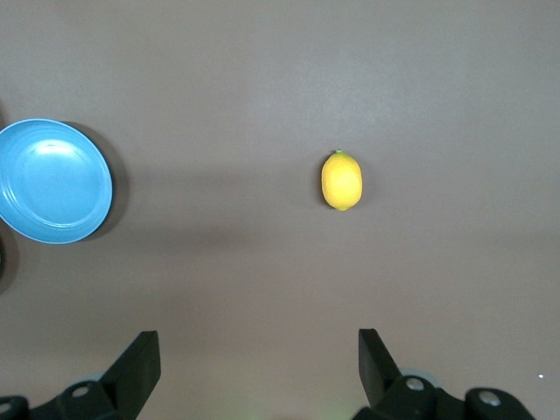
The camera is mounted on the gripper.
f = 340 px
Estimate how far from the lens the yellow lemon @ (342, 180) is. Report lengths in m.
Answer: 0.499 m
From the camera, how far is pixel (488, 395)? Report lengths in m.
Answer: 0.096 m
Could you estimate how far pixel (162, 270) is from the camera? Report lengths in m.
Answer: 0.585 m
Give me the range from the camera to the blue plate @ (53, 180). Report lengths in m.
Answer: 0.539 m
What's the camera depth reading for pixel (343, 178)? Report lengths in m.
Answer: 0.499 m
